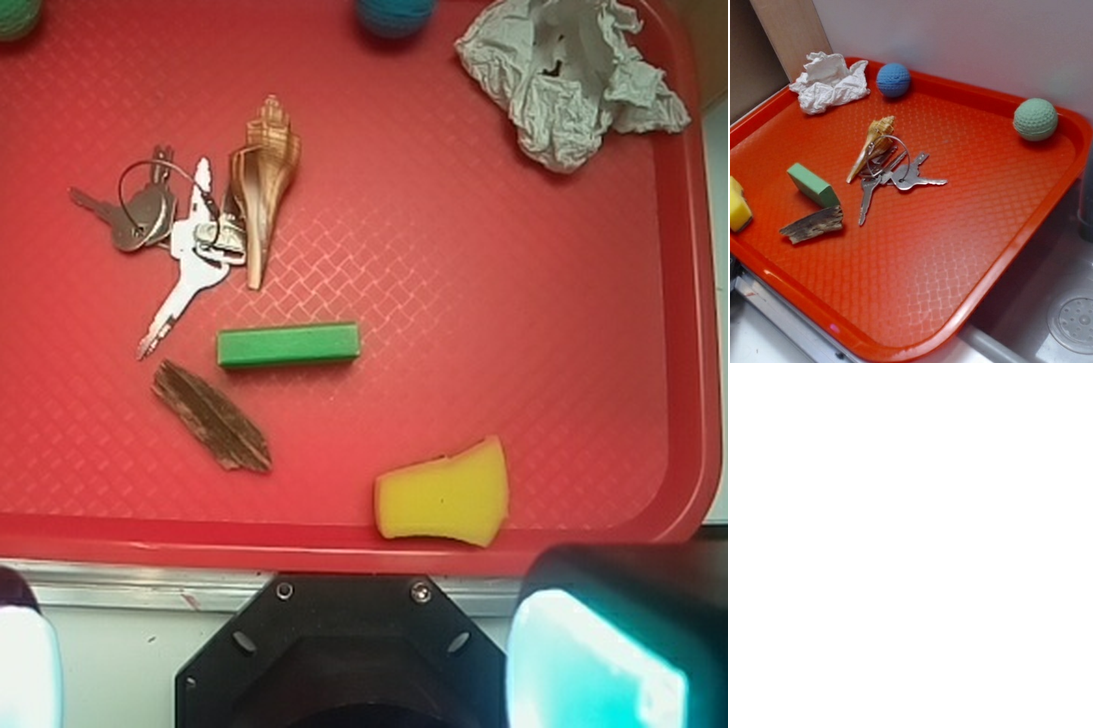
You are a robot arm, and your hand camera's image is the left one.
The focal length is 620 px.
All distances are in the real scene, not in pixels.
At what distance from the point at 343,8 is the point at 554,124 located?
0.405 ft

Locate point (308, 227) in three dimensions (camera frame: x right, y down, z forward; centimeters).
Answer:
(-2.7, -6.7, 30.3)

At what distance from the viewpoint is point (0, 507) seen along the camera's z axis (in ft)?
0.879

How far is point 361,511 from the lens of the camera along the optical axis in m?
0.289

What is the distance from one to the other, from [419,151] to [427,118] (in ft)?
0.061

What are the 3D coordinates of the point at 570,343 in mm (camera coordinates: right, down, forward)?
(99, -10, 313)

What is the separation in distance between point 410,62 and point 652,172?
0.443ft

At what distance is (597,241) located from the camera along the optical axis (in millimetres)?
321

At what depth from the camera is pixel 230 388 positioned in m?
0.288

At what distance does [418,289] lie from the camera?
0.306 metres

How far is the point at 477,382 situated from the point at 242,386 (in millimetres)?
112

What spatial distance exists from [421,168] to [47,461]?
233mm

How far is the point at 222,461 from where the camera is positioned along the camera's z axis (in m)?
0.281

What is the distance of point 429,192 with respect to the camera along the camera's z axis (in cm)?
31.3

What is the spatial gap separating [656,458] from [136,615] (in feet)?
0.854

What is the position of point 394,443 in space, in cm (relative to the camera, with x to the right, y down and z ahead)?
(1.4, 3.8, 29.6)

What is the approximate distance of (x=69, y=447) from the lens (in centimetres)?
27.6

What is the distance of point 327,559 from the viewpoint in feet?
0.883
